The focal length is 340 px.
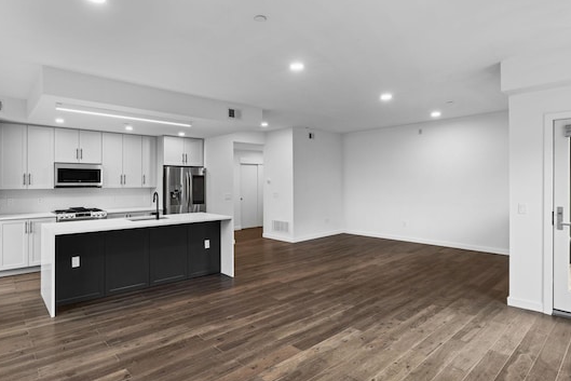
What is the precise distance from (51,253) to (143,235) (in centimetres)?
109

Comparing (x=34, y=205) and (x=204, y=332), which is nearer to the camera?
(x=204, y=332)

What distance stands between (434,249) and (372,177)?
229 cm

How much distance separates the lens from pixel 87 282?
156 inches

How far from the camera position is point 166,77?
13.3 feet

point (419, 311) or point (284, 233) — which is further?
point (284, 233)

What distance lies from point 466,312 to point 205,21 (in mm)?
3965

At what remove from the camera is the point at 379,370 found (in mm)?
2662

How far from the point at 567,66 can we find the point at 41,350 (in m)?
5.52

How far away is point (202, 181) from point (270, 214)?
1843mm

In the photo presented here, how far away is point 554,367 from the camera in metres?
2.81

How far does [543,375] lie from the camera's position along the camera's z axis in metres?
2.70

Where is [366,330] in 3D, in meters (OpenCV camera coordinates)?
(0.77, 1.34, 3.35)

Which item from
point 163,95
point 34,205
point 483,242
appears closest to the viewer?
point 163,95

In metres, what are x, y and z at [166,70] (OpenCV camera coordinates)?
(-1.38, -1.39, 3.82)

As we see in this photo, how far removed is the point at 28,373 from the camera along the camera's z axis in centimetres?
244

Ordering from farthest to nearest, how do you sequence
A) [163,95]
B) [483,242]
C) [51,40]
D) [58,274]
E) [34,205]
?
[483,242]
[34,205]
[163,95]
[58,274]
[51,40]

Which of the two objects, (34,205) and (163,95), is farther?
(34,205)

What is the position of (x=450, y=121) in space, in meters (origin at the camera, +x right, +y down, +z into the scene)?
(3.42, -1.45, 7.33)

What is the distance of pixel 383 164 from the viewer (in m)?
8.43

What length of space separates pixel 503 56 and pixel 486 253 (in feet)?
14.5

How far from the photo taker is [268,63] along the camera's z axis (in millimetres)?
3691

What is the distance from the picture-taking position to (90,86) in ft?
12.8
